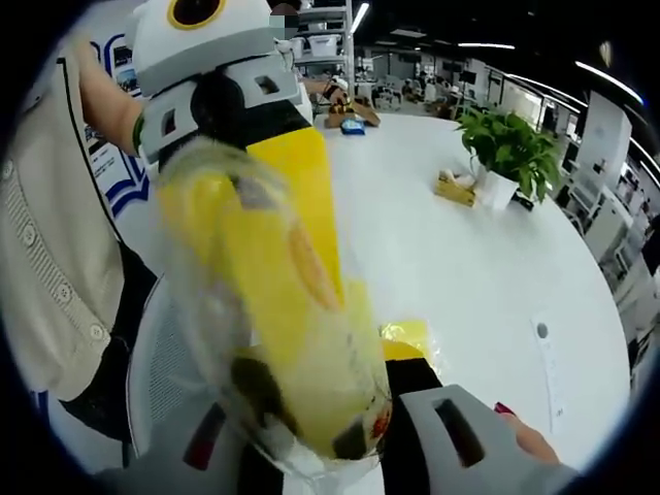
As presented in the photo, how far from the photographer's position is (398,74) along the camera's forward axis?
4.146m

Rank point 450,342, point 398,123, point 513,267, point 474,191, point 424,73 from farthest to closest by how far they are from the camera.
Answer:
point 424,73
point 398,123
point 474,191
point 513,267
point 450,342

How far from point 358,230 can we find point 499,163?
0.456 meters

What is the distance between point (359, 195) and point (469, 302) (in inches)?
16.58

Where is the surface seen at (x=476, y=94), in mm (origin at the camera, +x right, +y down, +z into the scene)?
(3576, -3681, 3471)

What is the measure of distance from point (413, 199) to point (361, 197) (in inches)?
6.12

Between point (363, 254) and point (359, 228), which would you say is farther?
point (359, 228)

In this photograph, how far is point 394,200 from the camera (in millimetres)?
602

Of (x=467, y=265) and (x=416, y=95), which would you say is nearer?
(x=467, y=265)

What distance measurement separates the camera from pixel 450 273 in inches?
16.32

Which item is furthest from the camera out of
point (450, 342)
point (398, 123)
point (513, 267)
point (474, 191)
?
point (398, 123)

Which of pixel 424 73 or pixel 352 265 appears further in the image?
pixel 424 73

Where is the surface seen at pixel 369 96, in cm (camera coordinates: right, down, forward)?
(90.9, -351.9, 426.5)

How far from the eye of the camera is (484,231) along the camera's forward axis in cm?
49.7

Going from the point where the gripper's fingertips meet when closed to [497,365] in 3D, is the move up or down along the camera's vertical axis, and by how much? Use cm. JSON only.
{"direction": "down", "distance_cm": 16.6}

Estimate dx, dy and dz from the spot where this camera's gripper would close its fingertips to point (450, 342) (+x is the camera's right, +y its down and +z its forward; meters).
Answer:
(0.197, 0.119, 0.185)

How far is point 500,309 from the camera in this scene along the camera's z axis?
336mm

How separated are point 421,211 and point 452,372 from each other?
420 millimetres

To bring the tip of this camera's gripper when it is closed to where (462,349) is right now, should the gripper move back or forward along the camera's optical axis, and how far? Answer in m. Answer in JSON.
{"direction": "forward", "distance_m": 0.172}

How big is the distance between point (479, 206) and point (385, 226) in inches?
13.73

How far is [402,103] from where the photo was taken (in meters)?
4.591

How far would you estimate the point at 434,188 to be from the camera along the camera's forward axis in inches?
25.54

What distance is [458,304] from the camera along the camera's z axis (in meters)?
0.362

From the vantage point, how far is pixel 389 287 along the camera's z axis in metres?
0.407

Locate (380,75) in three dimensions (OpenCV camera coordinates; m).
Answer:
(1.240, -4.307, 4.238)

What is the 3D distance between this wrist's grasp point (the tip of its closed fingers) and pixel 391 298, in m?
0.284

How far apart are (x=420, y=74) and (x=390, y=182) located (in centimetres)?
566.7
